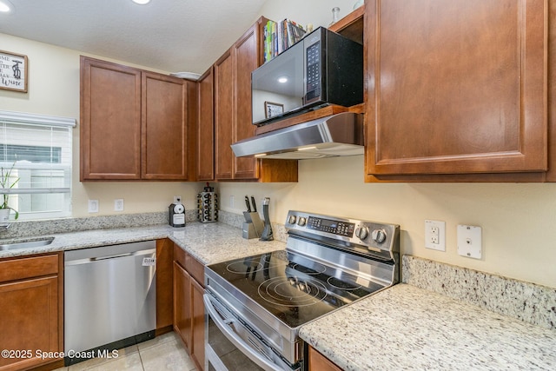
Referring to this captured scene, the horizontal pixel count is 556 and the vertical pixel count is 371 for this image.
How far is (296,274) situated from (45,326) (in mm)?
1836

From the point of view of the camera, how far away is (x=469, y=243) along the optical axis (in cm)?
99

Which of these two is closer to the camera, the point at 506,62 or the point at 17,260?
the point at 506,62

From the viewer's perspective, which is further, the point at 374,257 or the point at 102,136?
the point at 102,136

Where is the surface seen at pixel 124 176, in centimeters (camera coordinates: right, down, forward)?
(-136, -8, 233)

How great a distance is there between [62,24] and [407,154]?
107 inches

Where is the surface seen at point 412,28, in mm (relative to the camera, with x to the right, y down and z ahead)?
(429, -502, 837)

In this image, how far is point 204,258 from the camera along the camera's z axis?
5.10 feet

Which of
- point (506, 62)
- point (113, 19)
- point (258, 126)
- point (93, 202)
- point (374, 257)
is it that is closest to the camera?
point (506, 62)

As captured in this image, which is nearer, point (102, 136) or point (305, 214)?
point (305, 214)

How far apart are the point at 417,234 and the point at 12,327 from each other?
8.28ft

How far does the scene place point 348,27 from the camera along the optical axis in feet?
3.76

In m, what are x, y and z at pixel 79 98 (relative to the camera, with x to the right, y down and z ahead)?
(-1.76, -0.77, 2.32)

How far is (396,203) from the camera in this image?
1.23 m

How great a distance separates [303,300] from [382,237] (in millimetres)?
446

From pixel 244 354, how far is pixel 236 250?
0.71m

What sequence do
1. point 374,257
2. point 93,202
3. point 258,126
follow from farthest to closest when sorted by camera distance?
1. point 93,202
2. point 258,126
3. point 374,257

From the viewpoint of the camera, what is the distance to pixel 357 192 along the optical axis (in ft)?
4.63

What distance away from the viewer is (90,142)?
7.18ft

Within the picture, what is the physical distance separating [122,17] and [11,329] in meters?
2.33

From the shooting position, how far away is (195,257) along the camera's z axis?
66.2 inches

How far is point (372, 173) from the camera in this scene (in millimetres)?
960

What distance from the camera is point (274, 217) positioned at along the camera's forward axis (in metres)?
2.09
